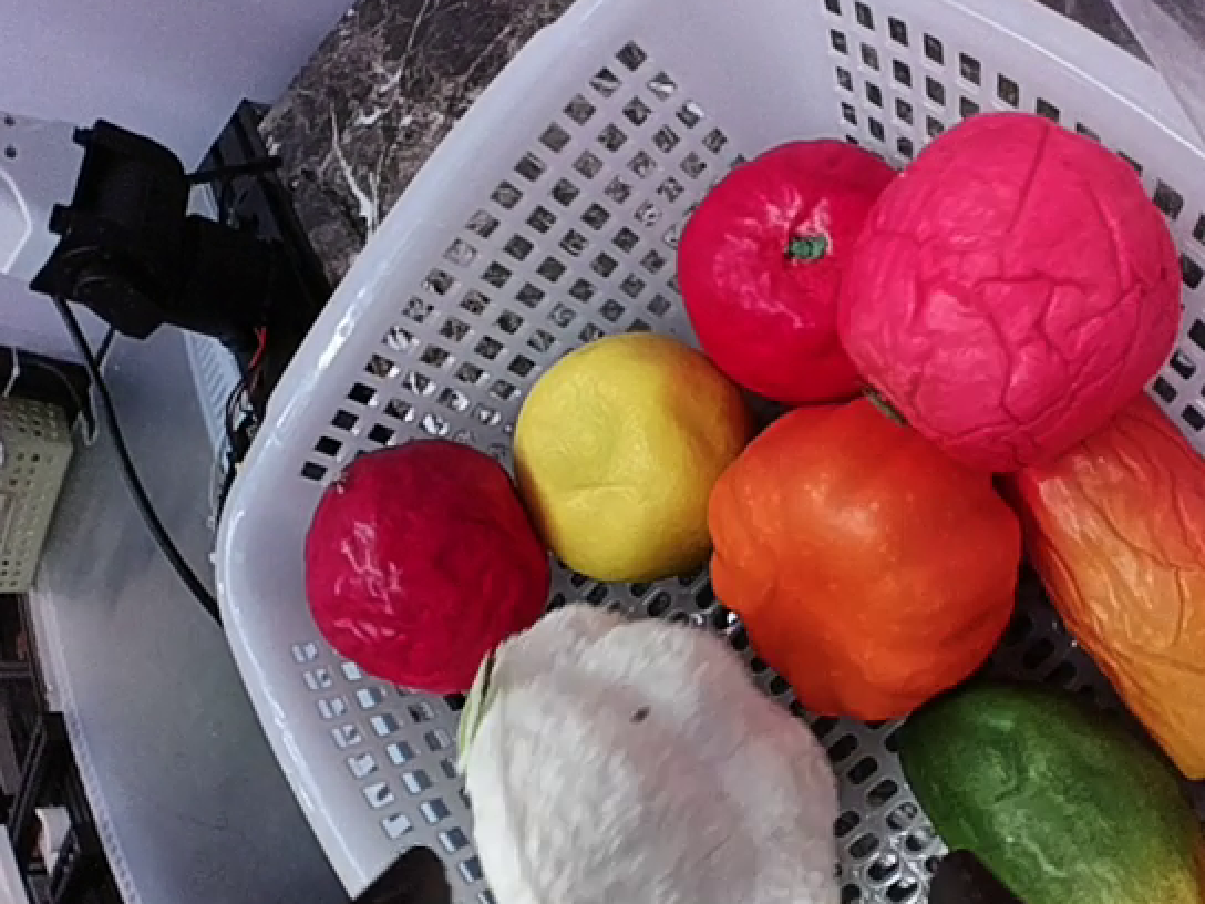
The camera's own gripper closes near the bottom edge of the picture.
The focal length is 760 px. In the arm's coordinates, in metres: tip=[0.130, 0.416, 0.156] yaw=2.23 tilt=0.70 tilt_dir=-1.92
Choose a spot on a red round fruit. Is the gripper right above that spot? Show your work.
Red round fruit: pixel (426, 557)
Going straight down, the gripper lands at: (804, 801)
Gap right in the image: about -0.096 m
Gap up in the image: about 0.052 m
Image right, in the arm's axes = (cos(yaw), sin(yaw)) = (cos(2.23), sin(2.23)) = (-0.612, 0.790)
Image up, in the arm's axes = (-sin(yaw), cos(yaw)) = (-0.790, -0.612)
Move = gap right * image right + gap up * image up = -0.096 * (-0.612, 0.790) + 0.052 * (-0.790, -0.612) = (0.018, -0.108) m
New position = tip + move = (0.130, 0.416) + (0.018, -0.108) = (0.148, 0.308) m
Length of the move = sqrt(0.018^2 + (-0.108)^2) = 0.109 m
Lined up (within 0.02 m)? 0.109 >= 0.02, so no
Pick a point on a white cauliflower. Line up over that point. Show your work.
White cauliflower: pixel (656, 805)
Going straight down, the gripper lands at: (804, 801)
Gap right in the image: about -0.020 m
Gap up in the image: about 0.004 m
Image right, in the arm's axes = (cos(yaw), sin(yaw)) = (cos(2.23), sin(2.23)) = (-0.612, 0.790)
Image up, in the arm's axes = (-sin(yaw), cos(yaw)) = (-0.790, -0.612)
Move = gap right * image right + gap up * image up = -0.020 * (-0.612, 0.790) + 0.004 * (-0.790, -0.612) = (0.009, -0.018) m
New position = tip + move = (0.130, 0.416) + (0.009, -0.018) = (0.139, 0.398) m
Length of the move = sqrt(0.009^2 + (-0.018)^2) = 0.02012 m
Lined up before the move (within 0.02 m)? 0.02012 >= 0.02, so no
